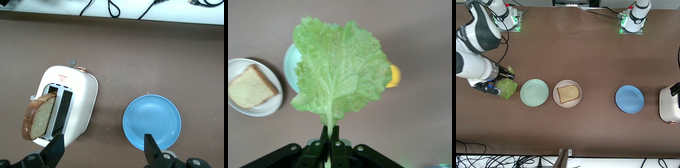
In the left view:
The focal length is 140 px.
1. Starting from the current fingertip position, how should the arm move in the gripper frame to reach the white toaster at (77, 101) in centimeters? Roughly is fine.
left: 8cm, then up: 1cm, then forward: 18cm
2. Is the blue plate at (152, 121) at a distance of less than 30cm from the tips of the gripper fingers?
nope
